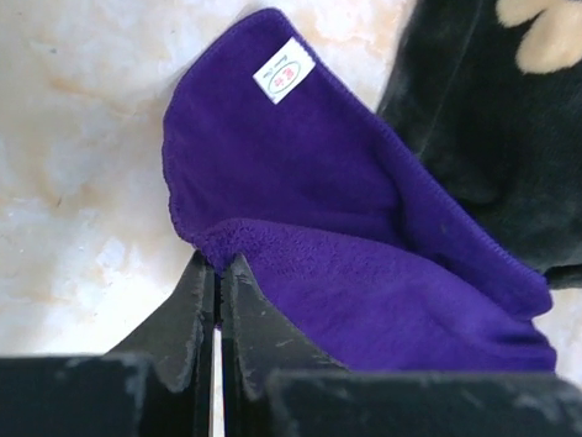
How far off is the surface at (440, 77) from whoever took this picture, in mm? 366 millimetres.
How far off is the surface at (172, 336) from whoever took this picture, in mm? 86 millimetres.
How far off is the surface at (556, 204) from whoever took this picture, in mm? 323 millimetres.
